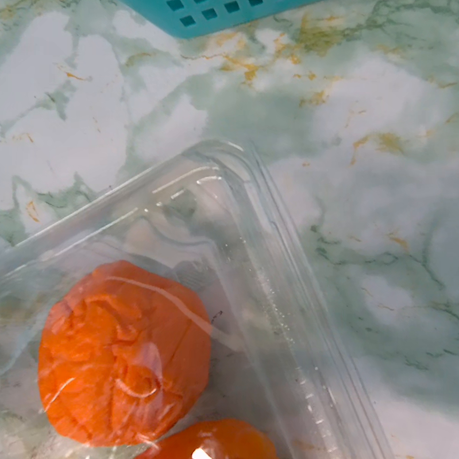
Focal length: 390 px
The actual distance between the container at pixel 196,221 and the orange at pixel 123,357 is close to 3.0 in.
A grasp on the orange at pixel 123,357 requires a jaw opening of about 2.6 in.
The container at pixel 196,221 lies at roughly 7.6 in from the camera.
